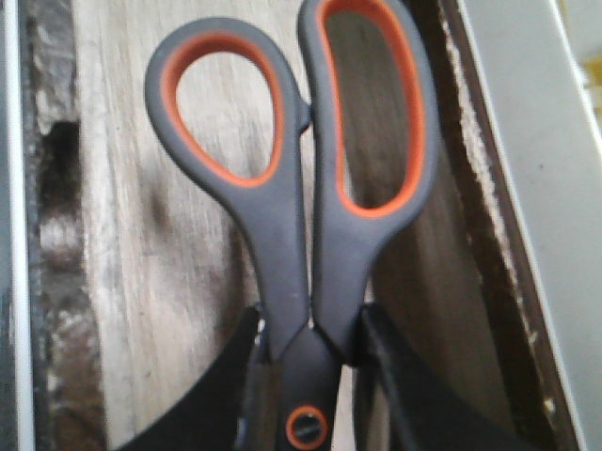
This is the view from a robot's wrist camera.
**Question:** Give me the depth of the spot at pixel (235, 120). No need to be exact.
**Answer:** 20 centimeters

**Question:** How far from the camera would you say the spot at pixel (548, 93) is? No need to be exact.
**Answer:** 13 centimeters

**Question:** Measure the spot at pixel (417, 162) to the spot at pixel (548, 93), straight line. No need to be exact.
**Answer:** 6 centimeters

**Question:** camera to the spot at pixel (401, 382) distance pls
No need to be exact.
**Answer:** 8 centimeters

**Question:** For this image, determine the depth of the spot at pixel (347, 75). No need to be exact.
**Answer:** 24 centimeters

**Question:** Next: the spot at pixel (417, 162) or the spot at pixel (206, 256), which is closer to the camera?
**Answer:** the spot at pixel (417, 162)

